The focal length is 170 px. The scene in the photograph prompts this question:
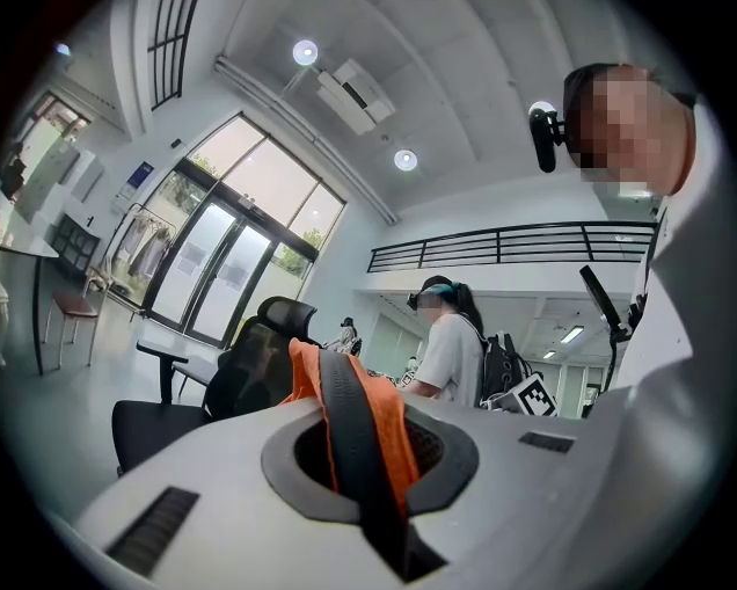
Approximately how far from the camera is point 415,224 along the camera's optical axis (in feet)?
13.491

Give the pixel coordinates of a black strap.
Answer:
(351,422)

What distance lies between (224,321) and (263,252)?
58.92 inches

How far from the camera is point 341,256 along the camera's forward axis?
4008 millimetres

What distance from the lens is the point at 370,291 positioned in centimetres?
394.6

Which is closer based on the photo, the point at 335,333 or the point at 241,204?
the point at 241,204

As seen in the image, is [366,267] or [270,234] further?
[366,267]

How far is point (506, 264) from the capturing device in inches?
86.92

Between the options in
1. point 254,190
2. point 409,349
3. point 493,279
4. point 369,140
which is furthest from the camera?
point 409,349

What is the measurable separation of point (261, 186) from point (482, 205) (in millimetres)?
4577

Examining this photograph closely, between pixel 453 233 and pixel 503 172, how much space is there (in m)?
2.076

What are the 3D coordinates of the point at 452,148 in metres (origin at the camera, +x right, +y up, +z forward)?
(2.029, 3.529, 3.261)

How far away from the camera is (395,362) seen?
5726mm

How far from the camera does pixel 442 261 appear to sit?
3.224 m

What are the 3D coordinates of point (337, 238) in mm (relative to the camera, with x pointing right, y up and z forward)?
(-711, 1320, 3917)

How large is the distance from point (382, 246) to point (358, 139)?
9.784 feet

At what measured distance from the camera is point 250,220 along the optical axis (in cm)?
281.0

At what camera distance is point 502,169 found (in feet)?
9.666
